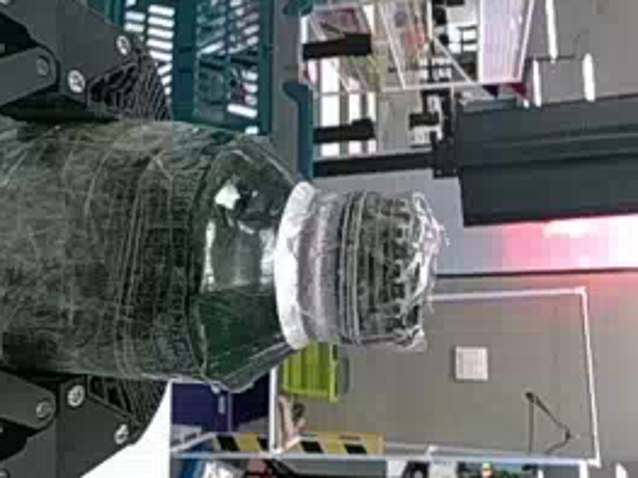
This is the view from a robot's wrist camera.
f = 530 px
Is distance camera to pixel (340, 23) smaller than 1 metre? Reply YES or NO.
NO
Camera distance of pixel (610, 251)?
2.01 metres
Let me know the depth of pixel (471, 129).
1.48 metres
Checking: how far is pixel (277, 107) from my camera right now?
0.54 metres
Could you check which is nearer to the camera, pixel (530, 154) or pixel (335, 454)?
pixel (530, 154)
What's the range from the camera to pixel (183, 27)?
0.59 metres
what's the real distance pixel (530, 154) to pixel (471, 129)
0.19 metres
